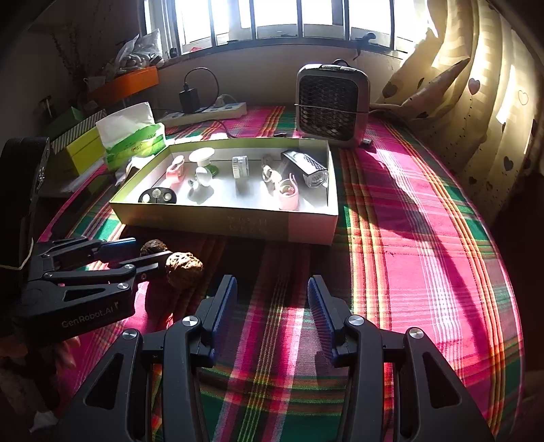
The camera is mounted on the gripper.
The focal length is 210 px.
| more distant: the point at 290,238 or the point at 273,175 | point at 273,175 |
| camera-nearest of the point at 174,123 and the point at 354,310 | point at 354,310 |
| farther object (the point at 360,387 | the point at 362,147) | point at 362,147 |
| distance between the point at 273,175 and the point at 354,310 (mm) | 168 |
